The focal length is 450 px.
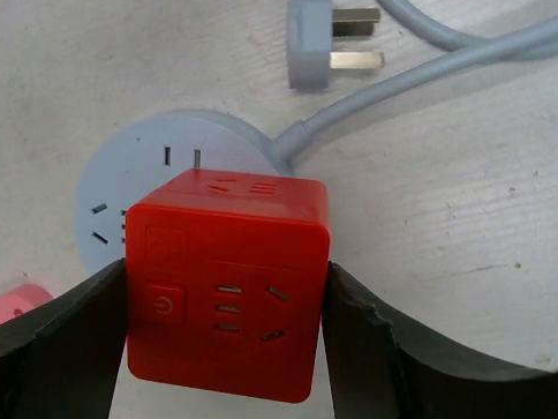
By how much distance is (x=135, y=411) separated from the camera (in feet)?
0.825

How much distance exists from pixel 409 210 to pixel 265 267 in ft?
0.340

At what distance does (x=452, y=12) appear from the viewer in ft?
0.611

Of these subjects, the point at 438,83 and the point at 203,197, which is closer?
the point at 203,197

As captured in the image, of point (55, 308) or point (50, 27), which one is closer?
point (55, 308)

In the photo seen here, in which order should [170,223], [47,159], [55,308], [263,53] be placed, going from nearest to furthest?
[55,308]
[170,223]
[263,53]
[47,159]

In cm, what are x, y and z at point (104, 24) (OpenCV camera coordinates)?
(-8.0, -8.4, 20.2)

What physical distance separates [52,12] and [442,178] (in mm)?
192

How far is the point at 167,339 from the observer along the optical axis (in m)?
0.133

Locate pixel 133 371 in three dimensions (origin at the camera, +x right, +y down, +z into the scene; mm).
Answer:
(-46, 51, 137)

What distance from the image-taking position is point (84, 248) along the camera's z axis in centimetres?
19.8

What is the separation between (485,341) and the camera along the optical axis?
21.7 cm

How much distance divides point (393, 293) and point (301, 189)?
0.285ft

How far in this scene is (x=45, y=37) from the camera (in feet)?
0.677

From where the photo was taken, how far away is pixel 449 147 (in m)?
0.198

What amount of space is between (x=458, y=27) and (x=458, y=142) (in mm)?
46

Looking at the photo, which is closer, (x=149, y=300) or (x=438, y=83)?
(x=149, y=300)

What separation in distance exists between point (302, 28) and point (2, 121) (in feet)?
0.525

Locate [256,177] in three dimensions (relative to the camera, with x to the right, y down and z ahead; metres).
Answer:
(-0.009, -0.012, 0.174)

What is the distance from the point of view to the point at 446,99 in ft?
0.637

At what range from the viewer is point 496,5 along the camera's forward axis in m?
0.184

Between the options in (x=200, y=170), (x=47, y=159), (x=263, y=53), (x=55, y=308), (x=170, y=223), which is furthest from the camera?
(x=47, y=159)

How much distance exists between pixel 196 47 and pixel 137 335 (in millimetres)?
128
